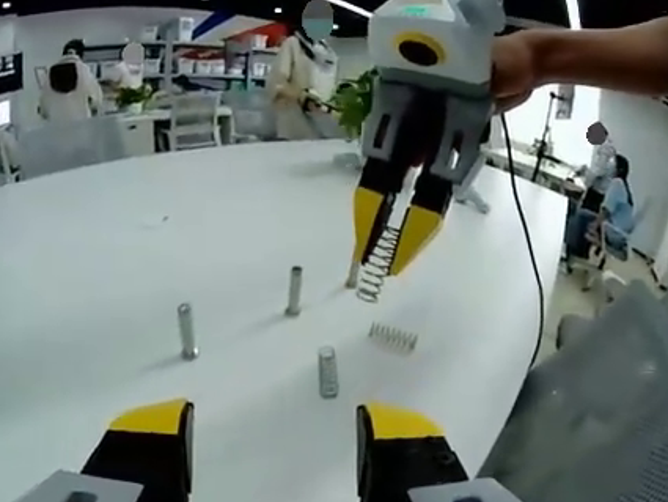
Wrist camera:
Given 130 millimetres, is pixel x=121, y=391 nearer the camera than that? Nope.
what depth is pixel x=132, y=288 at About 350 millimetres.
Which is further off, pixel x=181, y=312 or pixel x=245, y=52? Pixel x=245, y=52.
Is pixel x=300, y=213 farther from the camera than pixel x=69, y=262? Yep.
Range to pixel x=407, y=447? About 77 millimetres.
